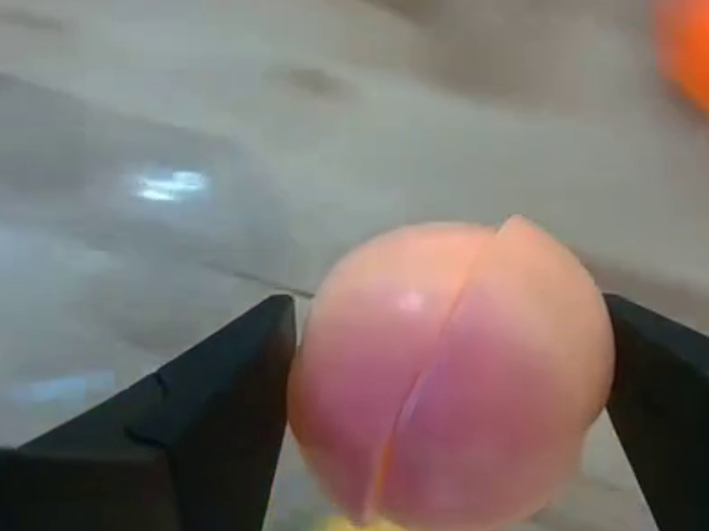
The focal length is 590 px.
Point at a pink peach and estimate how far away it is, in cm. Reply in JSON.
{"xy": [455, 364], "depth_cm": 8.2}
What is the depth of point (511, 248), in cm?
9.1
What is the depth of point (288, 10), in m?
0.238
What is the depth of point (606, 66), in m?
0.201
